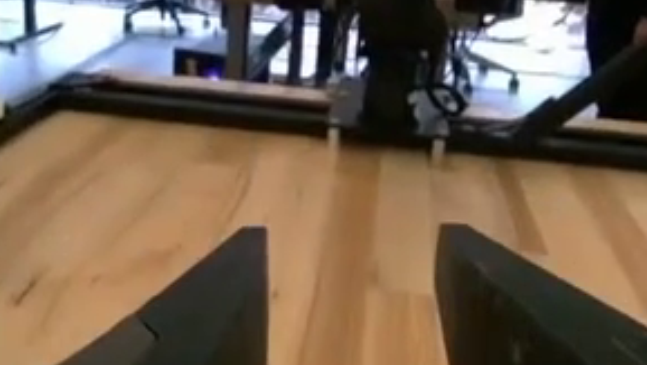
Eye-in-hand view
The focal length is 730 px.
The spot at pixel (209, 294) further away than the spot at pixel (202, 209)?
no
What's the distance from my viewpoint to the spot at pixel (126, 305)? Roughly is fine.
18in
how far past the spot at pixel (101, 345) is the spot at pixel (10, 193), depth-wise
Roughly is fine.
20in
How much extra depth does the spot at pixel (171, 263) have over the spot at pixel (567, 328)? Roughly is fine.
17in
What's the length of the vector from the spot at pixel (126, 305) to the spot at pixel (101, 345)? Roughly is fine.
16in
